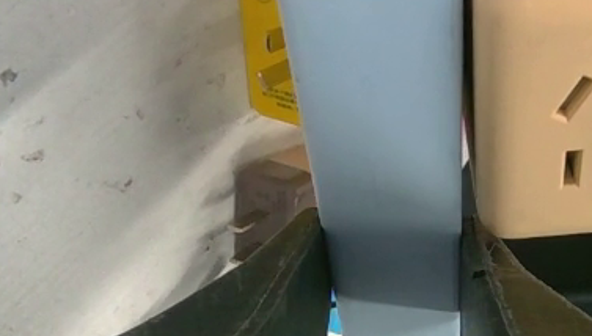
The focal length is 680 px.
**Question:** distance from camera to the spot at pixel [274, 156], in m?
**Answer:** It's 0.262 meters away.

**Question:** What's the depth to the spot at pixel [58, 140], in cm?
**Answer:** Roughly 19.4 centimeters from the viewpoint.

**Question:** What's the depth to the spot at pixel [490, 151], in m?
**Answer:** Roughly 0.106 meters from the viewpoint.

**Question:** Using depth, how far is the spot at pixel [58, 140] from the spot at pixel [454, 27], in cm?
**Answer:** Just about 12.8 centimeters.

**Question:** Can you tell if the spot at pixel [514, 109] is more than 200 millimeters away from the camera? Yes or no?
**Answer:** No.

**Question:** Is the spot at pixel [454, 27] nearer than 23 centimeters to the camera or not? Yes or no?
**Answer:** Yes.

